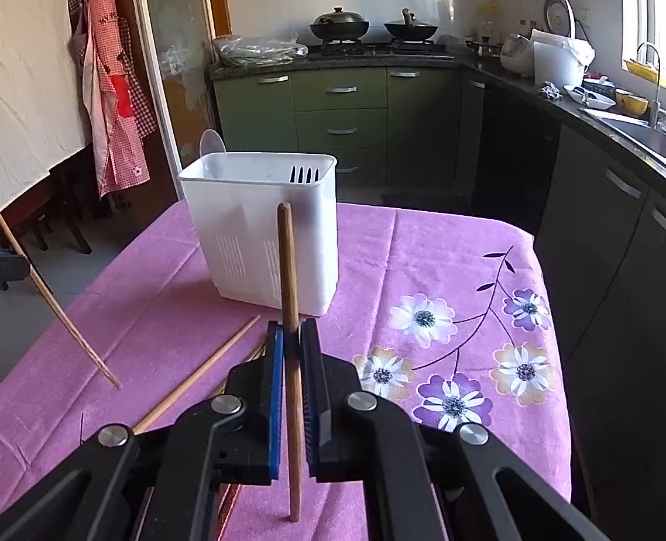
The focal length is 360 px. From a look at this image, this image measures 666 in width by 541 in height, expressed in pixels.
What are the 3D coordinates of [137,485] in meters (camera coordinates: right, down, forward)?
(-0.042, 0.050, 0.062)

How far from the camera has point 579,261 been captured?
2.778ft

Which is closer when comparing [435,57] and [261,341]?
[261,341]

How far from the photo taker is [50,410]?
270mm

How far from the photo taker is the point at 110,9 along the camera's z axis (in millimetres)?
840

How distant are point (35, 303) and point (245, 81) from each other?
1600 millimetres

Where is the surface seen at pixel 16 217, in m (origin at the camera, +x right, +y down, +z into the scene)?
(-1.502, -0.233, 1.215)

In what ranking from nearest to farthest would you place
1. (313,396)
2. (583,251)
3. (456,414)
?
(313,396)
(456,414)
(583,251)

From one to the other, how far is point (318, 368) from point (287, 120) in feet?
5.954

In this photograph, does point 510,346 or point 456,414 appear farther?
point 510,346

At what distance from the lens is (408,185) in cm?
196.7

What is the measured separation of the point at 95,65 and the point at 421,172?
1664mm

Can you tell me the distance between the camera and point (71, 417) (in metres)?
0.269

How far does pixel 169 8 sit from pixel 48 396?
1.502 meters

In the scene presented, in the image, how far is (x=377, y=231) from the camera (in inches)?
19.67

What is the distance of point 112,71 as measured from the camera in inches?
37.30

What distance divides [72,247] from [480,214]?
2.289 m

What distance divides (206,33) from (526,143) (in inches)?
63.36

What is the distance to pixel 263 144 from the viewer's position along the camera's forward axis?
5.923 feet

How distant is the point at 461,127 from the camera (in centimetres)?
170.4

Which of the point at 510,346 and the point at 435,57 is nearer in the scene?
the point at 510,346

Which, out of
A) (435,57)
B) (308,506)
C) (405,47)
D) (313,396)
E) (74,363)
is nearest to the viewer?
(313,396)

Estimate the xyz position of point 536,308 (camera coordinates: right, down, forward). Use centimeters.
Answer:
(23.5, 4.6, 36.5)
